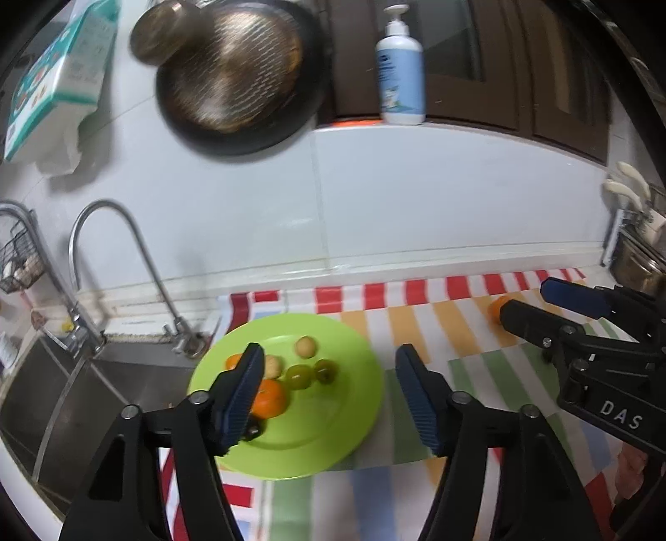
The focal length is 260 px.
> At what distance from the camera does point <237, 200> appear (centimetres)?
32.0 centimetres
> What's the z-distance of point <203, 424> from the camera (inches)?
2.6 inches
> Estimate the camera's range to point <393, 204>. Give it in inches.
13.2 inches
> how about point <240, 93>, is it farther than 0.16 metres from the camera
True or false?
True
